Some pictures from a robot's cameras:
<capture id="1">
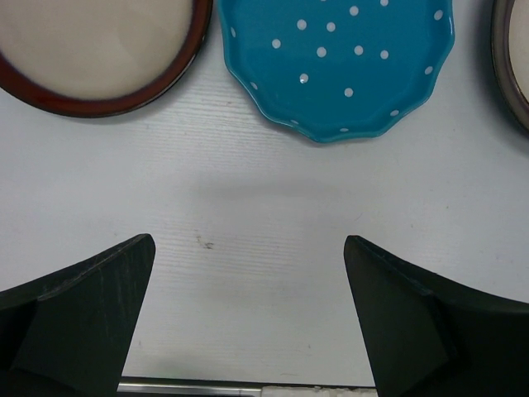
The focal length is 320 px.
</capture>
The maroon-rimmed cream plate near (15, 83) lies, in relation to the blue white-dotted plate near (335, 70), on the left side of it in the image.
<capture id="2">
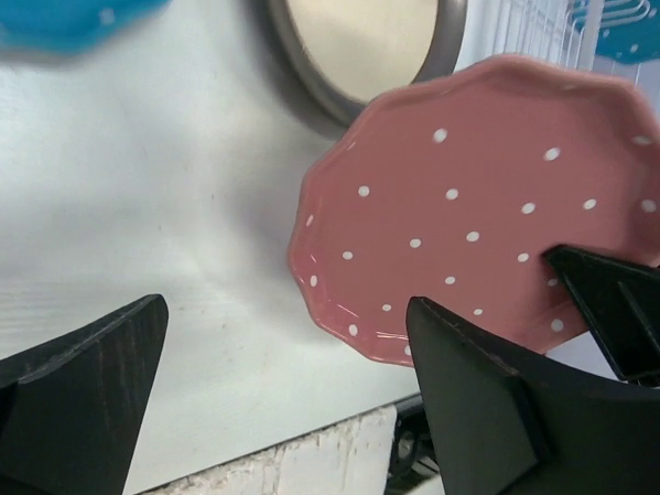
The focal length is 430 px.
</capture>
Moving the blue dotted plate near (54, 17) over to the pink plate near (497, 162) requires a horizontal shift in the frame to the right.
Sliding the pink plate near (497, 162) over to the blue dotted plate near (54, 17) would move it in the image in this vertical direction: up.
